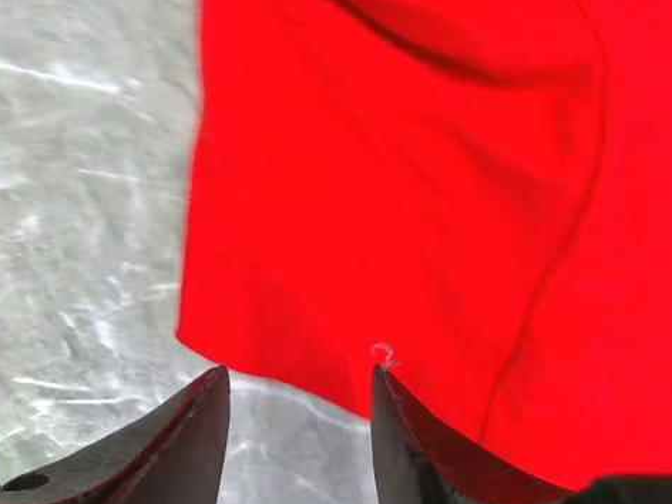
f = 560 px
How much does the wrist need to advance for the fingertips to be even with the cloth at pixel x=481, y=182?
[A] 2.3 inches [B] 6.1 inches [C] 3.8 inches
[A] 2.3 inches
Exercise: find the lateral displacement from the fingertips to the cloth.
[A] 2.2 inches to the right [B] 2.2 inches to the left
[A] 2.2 inches to the right
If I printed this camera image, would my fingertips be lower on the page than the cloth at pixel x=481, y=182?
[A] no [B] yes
[B] yes
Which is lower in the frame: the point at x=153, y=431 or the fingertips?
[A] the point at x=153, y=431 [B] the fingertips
[A] the point at x=153, y=431
